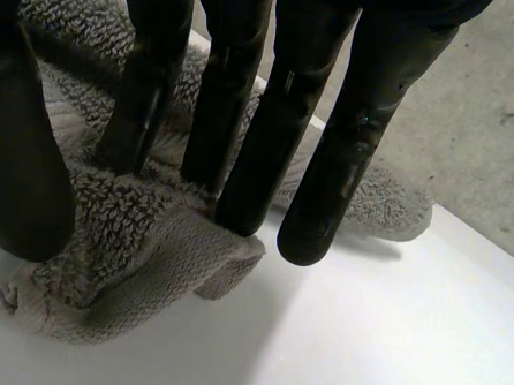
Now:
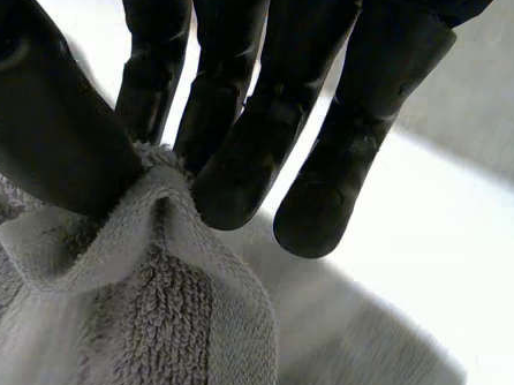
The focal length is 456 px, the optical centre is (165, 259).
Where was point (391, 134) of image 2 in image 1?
[316, 120]
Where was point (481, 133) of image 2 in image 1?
[401, 135]
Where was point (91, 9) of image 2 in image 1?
out of view
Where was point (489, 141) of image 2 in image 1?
[407, 145]
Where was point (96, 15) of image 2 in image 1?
out of view
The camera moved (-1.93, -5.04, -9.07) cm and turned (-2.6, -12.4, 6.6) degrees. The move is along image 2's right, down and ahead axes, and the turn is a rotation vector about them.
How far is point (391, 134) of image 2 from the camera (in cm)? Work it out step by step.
Match in image 1: (316, 120)
Lens distortion: small
Without the rotation = (316, 120) rotated by (2.6, 12.4, -6.6) degrees = (418, 57)
Disparity in y = 57 - 134 = -77 px
Pixels from centre = 57 - 259 = -202 px
Depth = (focal length * move down - pixels from centre * move ahead) / disparity = (456 * (-5.04) - (-202) * (-9.07)) / (-77) = (-2298.24 - 1832.14) / (-77) = -4130.38 / (-77) = 53.6 cm
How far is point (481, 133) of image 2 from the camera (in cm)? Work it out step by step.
Match in image 1: (401, 135)
Lens distortion: small
Without the rotation = (401, 135) rotated by (2.6, 12.4, -6.6) degrees = (529, 54)
Disparity in y = 54 - 133 = -79 px
Pixels from centre = 54 - 259 = -205 px
Depth = (focal length * move down - pixels from centre * move ahead) / disparity = (456 * (-5.04) - (-205) * (-9.07)) / (-79) = (-2298.24 - 1859.35) / (-79) = -4157.59 / (-79) = 52.6 cm
